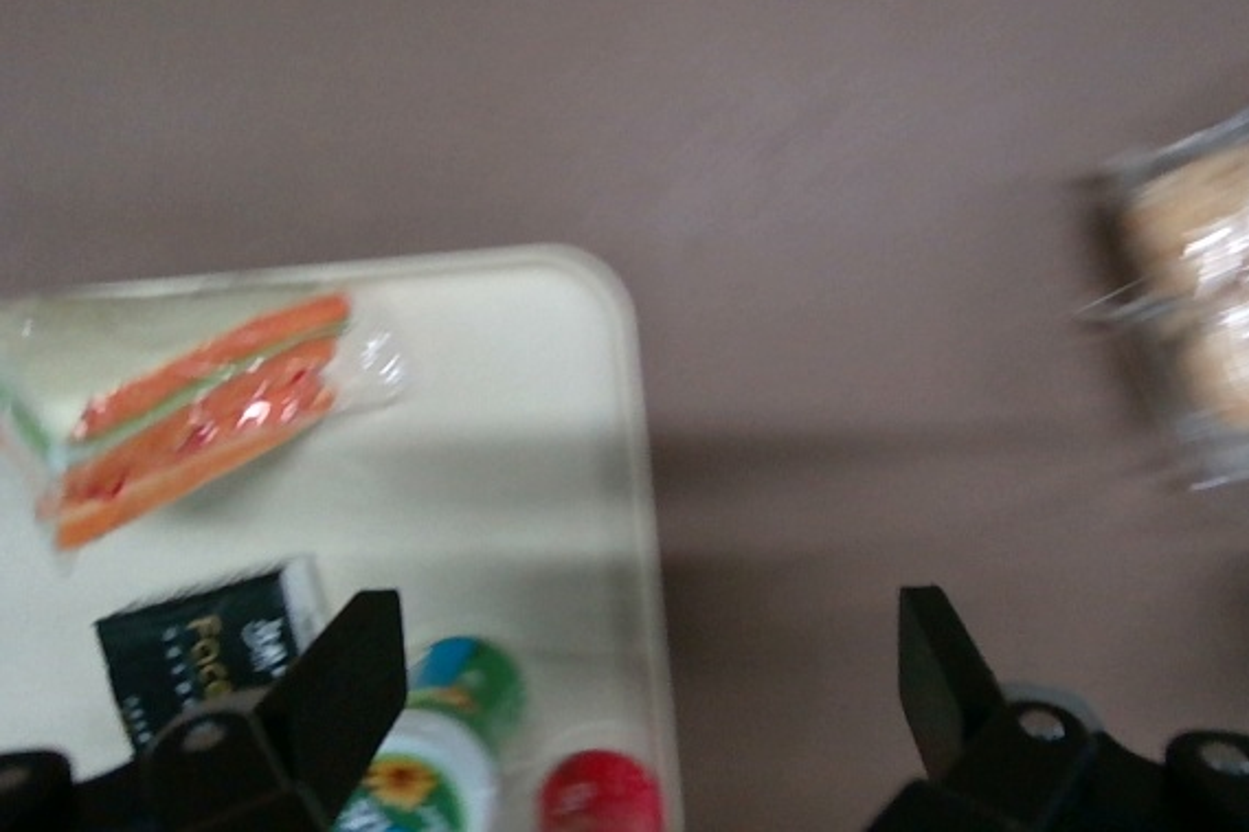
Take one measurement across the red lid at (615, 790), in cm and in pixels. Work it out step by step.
Actual size ≈ 4.7 cm
Endpoints: (541, 790), (659, 790)
Size in the image = 659 - 541 = 118 px
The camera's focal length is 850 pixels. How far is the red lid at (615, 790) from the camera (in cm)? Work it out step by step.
Distance = focal length * actual size / size in the image = 850 * 4.7 / 118 = 33.9 cm
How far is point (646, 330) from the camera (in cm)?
34.4
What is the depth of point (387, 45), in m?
0.34
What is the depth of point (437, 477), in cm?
34.2
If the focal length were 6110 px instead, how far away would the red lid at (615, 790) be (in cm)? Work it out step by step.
Distance = focal length * actual size / size in the image = 6110 * 4.7 / 118 = 243.4 cm
